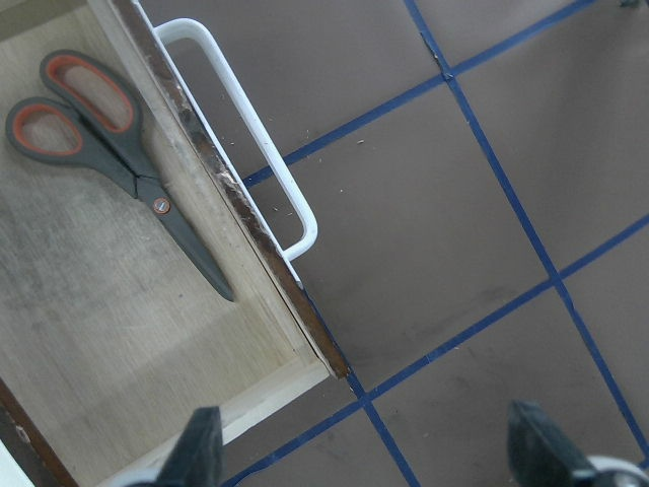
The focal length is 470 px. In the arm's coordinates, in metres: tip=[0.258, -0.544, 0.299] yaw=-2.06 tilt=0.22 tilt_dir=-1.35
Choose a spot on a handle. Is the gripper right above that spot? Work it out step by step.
Handle: pixel (176, 29)
Spot straight below the gripper: (316, 351)
Offset right in the image ≈ -0.079 m
Offset up in the image ≈ 0.197 m
Image right, in the arm's axes = (cos(yaw), sin(yaw)) = (cos(-2.06), sin(-2.06)) = (-0.470, -0.883)
Image up, in the arm's axes = (-sin(yaw), cos(yaw)) = (0.883, -0.470)
Move = offset right × image right + offset up × image up = -0.079 × (-0.470, -0.883) + 0.197 × (0.883, -0.470) = (0.211, -0.023) m
Goal = tip + move = (0.258, -0.544) + (0.211, -0.023) = (0.469, -0.567) m
Length of the move = √(0.211² + (-0.023)²) = 0.212 m
Lined up (within 0.02 m)? 0.212 ≥ 0.02, so no
